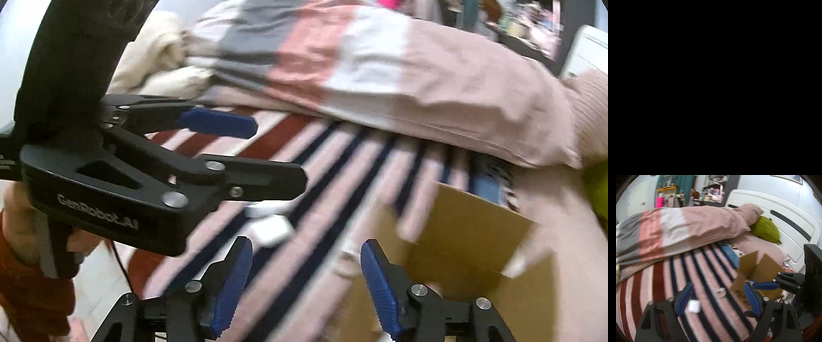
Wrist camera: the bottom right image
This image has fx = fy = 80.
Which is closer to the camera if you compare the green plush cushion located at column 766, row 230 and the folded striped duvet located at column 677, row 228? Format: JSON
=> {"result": "folded striped duvet"}
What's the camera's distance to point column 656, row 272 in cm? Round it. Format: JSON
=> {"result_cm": 33}
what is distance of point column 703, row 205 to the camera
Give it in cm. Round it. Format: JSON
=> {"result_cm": 114}
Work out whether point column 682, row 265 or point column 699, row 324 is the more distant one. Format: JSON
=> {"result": "point column 682, row 265"}
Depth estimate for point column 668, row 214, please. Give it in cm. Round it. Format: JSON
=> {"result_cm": 38}
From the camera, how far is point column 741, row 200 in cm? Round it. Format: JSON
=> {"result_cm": 90}
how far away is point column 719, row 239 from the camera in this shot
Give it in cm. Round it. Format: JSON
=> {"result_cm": 54}
